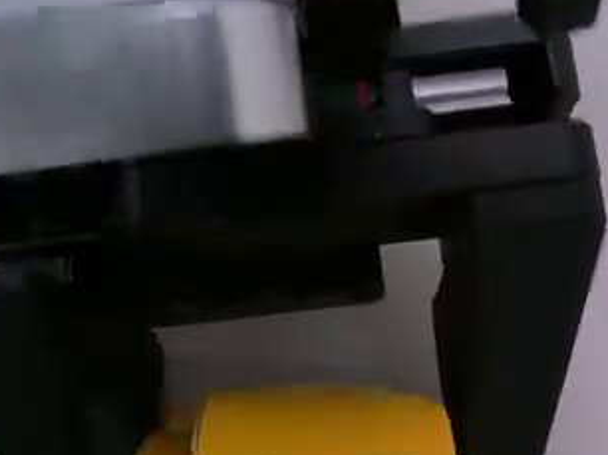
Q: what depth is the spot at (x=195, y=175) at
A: Roughly 4 inches from the viewpoint.
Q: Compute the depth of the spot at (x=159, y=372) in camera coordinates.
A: Close to 6 inches.
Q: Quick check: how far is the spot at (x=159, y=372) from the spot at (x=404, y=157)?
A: roughly 3 inches
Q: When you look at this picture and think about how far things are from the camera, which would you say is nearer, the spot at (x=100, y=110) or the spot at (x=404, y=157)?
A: The spot at (x=100, y=110) is nearer the lens.
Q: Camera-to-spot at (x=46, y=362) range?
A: About 4 inches.
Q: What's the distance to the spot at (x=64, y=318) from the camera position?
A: Roughly 4 inches.
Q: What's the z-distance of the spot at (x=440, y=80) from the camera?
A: Estimated at 5 inches.
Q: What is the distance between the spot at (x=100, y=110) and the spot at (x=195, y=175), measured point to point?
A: approx 2 inches
